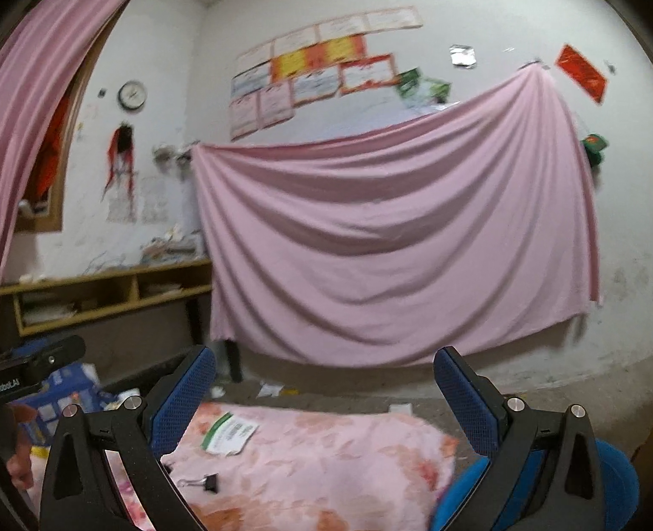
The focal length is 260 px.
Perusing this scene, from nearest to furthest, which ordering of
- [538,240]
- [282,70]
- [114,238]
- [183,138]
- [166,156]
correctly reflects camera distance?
1. [538,240]
2. [114,238]
3. [282,70]
4. [166,156]
5. [183,138]

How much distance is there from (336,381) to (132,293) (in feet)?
3.26

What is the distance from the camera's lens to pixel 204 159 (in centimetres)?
122.8

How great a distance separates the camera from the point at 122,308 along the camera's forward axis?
755 mm

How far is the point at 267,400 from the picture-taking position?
1.16m

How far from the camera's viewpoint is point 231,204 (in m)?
1.19

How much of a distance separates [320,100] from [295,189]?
0.48m

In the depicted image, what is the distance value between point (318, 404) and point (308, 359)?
0.848ft

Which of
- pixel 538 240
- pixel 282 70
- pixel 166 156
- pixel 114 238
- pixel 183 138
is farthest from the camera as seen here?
pixel 183 138

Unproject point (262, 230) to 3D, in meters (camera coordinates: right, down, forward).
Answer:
(-0.291, -0.159, 1.160)

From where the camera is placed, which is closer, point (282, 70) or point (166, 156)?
point (282, 70)

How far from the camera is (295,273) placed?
110.9cm

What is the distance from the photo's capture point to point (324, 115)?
1.09m

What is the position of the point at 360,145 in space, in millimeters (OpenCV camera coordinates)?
(141, -492, 989)

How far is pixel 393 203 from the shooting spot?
985 millimetres

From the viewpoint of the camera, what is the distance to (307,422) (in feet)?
0.97

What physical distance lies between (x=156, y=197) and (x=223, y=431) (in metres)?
1.45

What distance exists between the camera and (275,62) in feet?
3.78

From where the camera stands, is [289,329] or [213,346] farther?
[213,346]

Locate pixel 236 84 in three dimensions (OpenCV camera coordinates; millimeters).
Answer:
(-543, -1112, 1252)

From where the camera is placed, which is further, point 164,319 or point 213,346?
point 213,346

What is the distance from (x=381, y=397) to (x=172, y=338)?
3.942 ft

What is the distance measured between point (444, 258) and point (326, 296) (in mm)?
496
